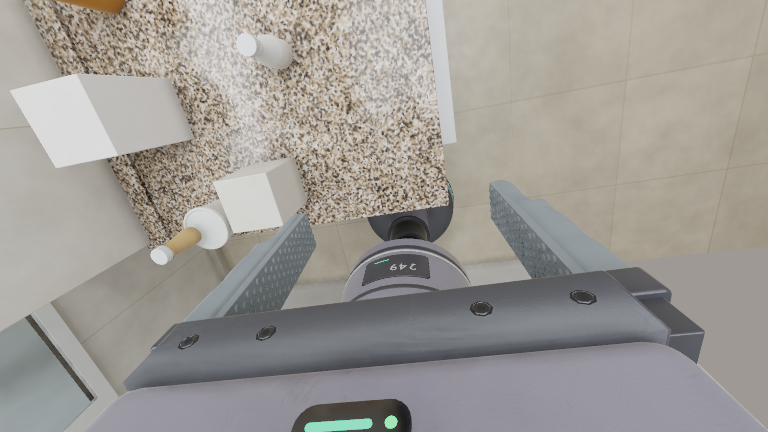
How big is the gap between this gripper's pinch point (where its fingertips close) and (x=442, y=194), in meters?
0.532

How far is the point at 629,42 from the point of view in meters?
1.312

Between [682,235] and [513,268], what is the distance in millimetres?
905

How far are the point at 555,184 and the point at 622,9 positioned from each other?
776 mm

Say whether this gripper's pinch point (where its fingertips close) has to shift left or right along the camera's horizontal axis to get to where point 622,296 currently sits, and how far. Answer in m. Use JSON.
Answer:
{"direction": "right", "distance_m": 0.040}

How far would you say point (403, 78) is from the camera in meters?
0.613

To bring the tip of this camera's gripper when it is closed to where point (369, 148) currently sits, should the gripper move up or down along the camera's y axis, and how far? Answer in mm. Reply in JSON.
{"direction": "up", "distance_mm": 151}

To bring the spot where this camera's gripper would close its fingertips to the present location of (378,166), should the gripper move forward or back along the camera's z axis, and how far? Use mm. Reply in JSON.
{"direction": "forward", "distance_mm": 502}

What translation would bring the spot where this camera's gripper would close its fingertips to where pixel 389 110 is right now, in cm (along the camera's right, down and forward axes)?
(0.3, -22.4, 45.3)

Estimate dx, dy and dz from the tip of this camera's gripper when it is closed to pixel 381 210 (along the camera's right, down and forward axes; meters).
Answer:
(-0.014, -0.013, 0.542)

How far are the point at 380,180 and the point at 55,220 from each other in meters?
0.667

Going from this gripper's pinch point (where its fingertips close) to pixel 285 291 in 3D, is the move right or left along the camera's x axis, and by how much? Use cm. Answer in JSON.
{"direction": "left", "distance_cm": 5.6}

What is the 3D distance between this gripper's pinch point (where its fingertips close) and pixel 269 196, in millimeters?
451

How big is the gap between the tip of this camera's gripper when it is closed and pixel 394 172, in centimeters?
51.4

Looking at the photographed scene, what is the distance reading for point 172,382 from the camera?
0.065 metres

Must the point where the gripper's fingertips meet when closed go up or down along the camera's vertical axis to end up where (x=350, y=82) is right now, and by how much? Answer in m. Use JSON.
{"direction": "up", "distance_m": 0.276}

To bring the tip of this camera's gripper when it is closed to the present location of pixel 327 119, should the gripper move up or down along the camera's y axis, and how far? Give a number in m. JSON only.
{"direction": "up", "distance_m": 0.210}

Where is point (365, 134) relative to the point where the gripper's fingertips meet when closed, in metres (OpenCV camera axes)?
(-0.049, -0.179, 0.477)

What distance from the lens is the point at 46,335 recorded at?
1038 mm

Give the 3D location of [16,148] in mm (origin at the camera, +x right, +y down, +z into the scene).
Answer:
(-689, -127, 565)
